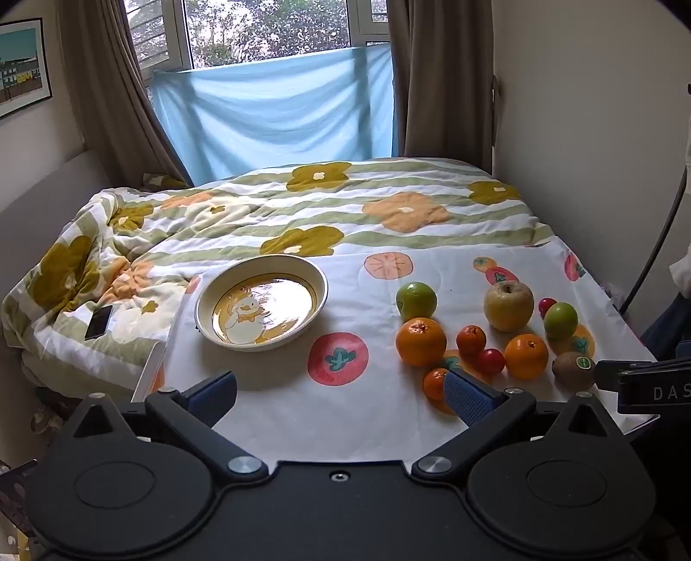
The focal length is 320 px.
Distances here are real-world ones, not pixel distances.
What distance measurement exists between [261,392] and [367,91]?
1.617m

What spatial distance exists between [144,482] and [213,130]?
1842 millimetres

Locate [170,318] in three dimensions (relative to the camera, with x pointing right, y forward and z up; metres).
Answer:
(-0.435, 0.748, -0.049)

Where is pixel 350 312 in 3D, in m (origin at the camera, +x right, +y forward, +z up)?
(0.015, 0.458, -0.018)

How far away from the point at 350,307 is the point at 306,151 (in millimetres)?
1424

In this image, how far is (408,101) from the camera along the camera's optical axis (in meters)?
1.366

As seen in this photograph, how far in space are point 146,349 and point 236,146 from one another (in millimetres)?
1314

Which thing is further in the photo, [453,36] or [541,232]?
[453,36]

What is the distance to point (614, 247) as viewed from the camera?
735 millimetres

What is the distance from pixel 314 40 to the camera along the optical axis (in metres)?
1.241

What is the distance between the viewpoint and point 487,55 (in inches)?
43.01

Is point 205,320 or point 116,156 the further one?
point 116,156

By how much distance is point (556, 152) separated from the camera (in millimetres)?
932

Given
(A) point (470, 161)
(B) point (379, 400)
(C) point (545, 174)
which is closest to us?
(B) point (379, 400)

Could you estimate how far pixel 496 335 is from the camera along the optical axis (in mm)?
399

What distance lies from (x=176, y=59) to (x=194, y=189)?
2.571 feet

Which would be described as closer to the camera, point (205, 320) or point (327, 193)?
point (205, 320)

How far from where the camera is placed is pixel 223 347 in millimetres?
423

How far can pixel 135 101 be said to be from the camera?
118.1cm

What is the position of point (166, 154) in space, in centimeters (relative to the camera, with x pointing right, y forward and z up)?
(-95.7, 146.0, 79.9)

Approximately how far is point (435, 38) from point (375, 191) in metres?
0.862

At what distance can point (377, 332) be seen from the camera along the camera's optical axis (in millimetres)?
425

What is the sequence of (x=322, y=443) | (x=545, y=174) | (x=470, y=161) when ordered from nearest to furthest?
(x=322, y=443)
(x=545, y=174)
(x=470, y=161)
